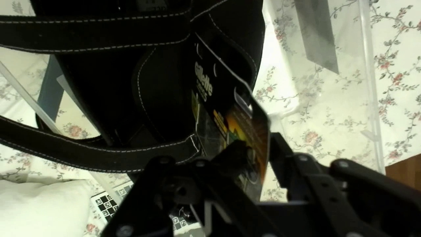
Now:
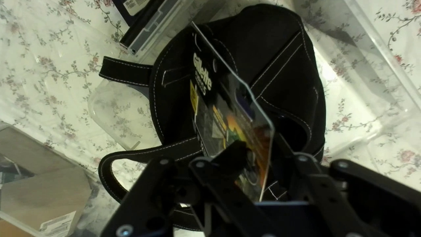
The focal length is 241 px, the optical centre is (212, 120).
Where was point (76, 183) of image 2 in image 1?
out of view
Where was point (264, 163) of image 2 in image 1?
on the gripper
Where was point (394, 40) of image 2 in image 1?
[335, 17]
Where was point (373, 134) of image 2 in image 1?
[289, 110]
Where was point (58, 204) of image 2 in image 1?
out of view
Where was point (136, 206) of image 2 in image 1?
on the gripper
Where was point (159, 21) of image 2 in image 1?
out of view
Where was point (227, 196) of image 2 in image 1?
on the gripper
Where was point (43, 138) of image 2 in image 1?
out of view
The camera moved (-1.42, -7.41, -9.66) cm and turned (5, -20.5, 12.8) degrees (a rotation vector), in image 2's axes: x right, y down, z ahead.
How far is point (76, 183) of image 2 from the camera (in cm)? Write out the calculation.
Same point in image 1: out of view, so can't triangulate
Depth ≈ 77.5 cm
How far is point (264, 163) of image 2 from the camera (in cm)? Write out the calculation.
Same point in image 1: it moves with the camera, so can't triangulate
Depth ≈ 14.4 cm
